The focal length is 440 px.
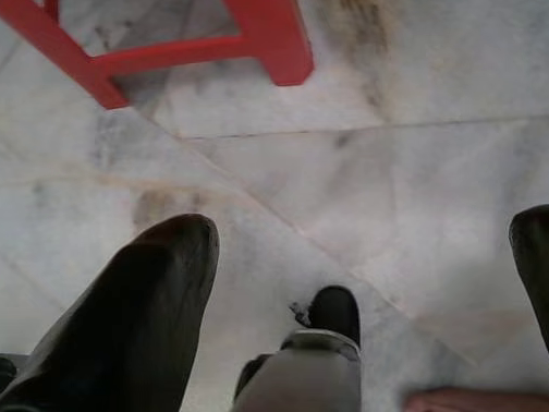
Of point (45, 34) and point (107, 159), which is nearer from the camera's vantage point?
point (45, 34)

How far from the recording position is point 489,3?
2.055ft

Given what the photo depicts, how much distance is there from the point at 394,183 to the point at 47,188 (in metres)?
0.544

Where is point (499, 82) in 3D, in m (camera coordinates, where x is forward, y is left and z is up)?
(0.617, -0.324, 0.178)

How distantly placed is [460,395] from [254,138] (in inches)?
18.38

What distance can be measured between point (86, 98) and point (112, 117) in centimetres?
5.4

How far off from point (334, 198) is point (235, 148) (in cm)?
16.8

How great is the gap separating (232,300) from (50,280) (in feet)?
0.974

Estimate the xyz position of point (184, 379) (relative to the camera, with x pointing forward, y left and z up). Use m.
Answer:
(0.083, 0.017, -0.033)

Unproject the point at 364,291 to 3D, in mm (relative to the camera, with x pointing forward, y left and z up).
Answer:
(630, -131, -124)

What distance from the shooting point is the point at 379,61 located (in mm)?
646

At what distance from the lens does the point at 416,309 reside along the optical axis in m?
0.617

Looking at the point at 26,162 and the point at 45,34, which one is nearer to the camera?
the point at 45,34

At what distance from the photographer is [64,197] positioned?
28.39 inches

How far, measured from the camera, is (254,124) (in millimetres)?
672

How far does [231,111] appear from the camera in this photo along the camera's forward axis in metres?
0.679

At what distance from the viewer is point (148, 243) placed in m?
0.080

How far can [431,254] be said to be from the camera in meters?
0.617

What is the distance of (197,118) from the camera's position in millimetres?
688

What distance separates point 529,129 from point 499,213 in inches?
5.05
